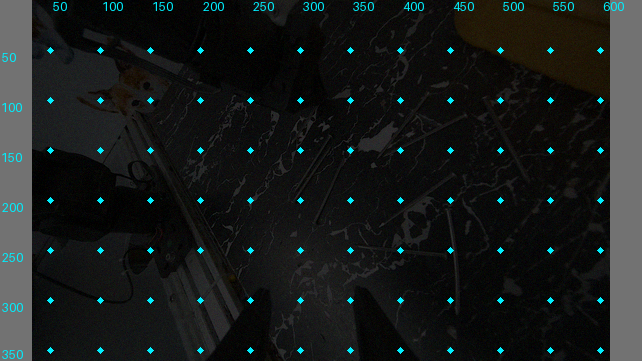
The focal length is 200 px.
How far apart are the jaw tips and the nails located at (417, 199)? 13.2 cm.
